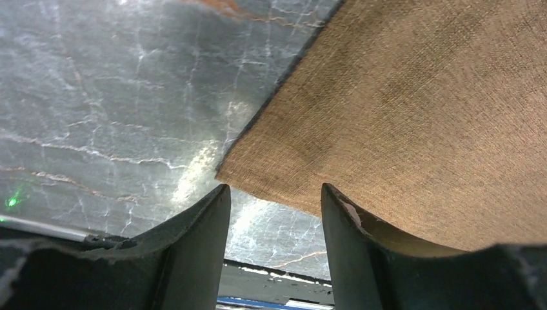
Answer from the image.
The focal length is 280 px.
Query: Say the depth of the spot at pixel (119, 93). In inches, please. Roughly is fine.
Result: The camera is 5 inches from the spot at pixel (119, 93).
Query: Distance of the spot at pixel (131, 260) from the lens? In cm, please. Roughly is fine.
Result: Depth: 5 centimetres.
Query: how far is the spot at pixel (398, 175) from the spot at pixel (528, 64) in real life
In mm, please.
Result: Close to 84 millimetres.
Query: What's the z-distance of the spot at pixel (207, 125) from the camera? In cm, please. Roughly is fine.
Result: It's roughly 13 centimetres from the lens.
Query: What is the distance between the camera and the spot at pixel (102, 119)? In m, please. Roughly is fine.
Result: Somewhere near 0.13 metres.
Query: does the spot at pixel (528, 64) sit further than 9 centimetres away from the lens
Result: Yes.
